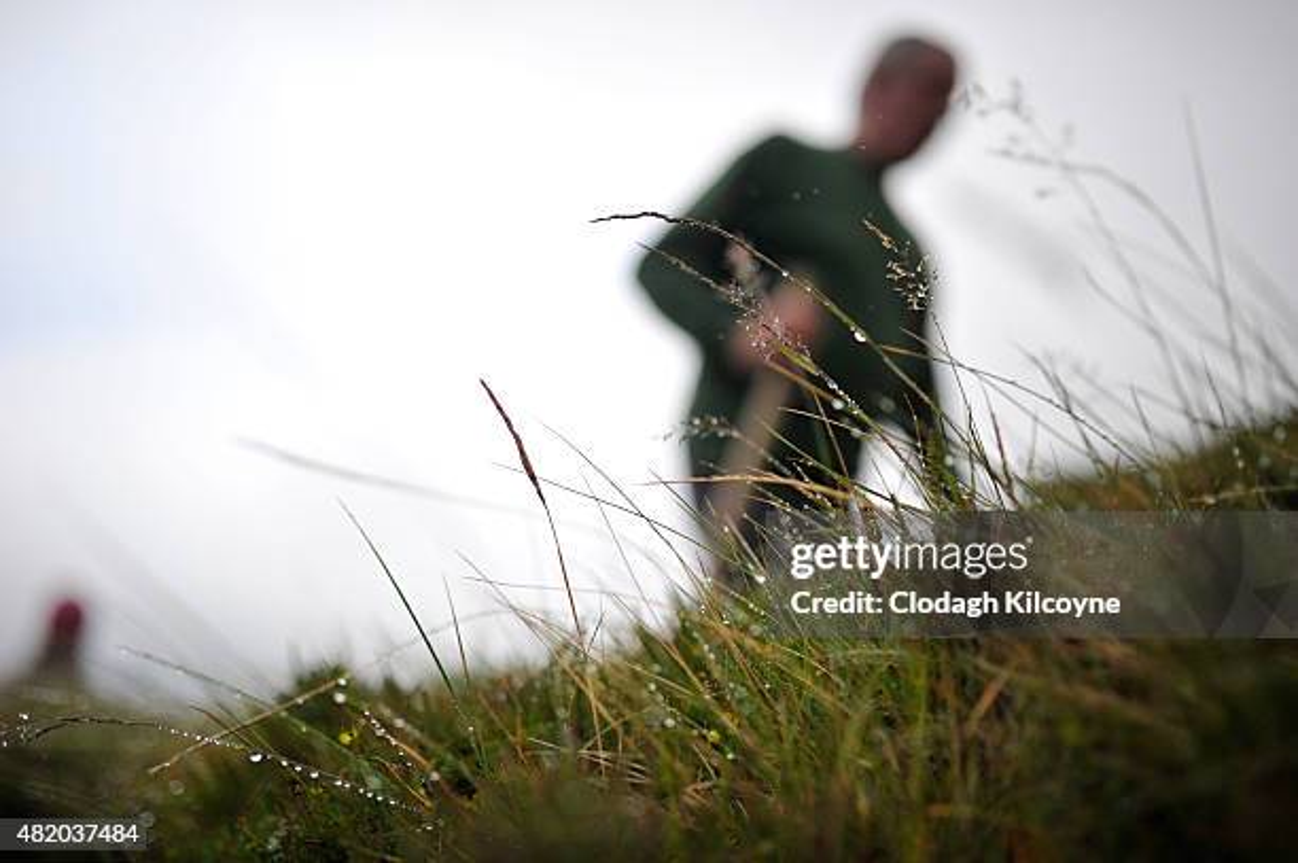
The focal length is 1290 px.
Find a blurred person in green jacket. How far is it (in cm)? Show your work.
Pixel: (828, 253)
Opposite edges: (713, 507), (896, 41)
Span in pixels = √((896 − 713)² + (507 − 41)²) = 501 px
Actual span ≈ 98.0 cm
Depth = focal length × actual span ÷ span in pixels = 1290 × 98.0 ÷ 501 = 252.3 cm
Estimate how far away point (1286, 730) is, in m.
1.196
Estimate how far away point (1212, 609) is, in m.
1.354
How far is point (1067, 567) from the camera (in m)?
1.413
